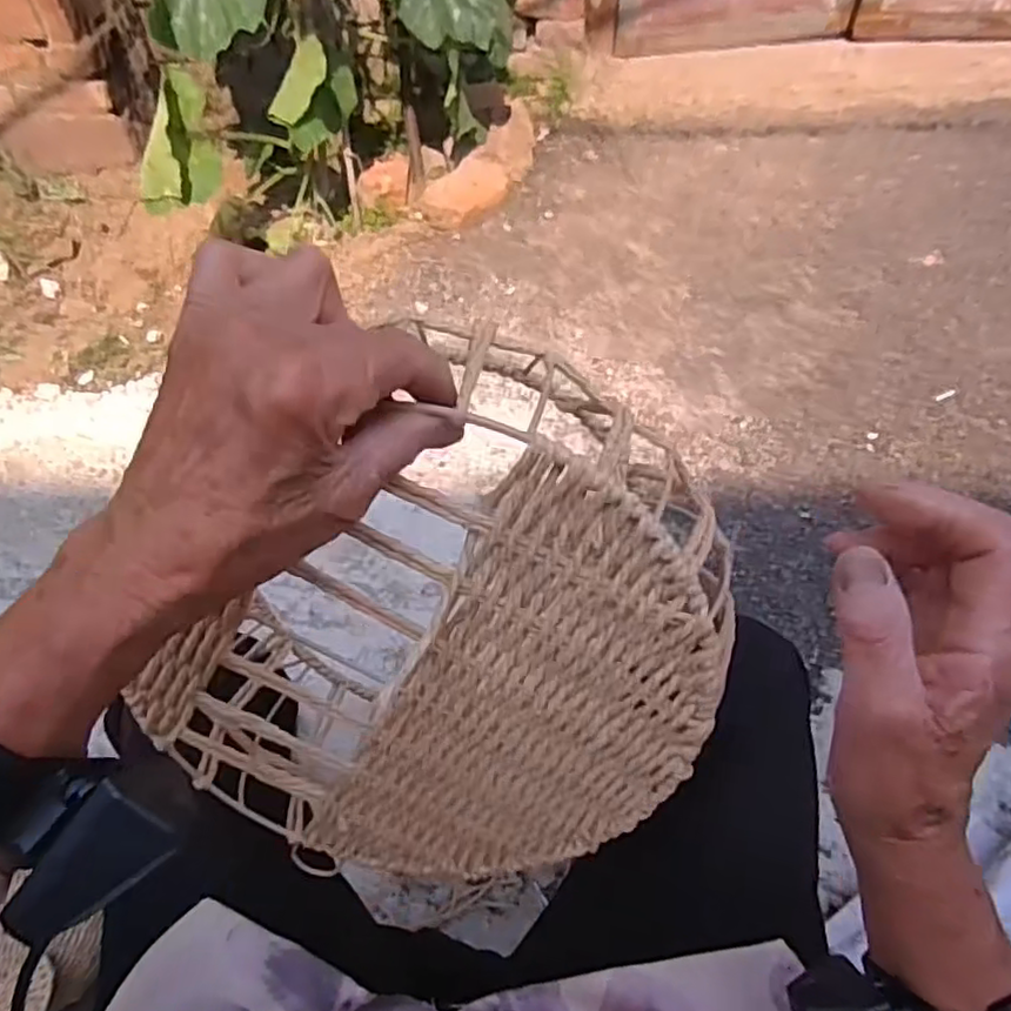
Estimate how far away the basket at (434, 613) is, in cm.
38.7
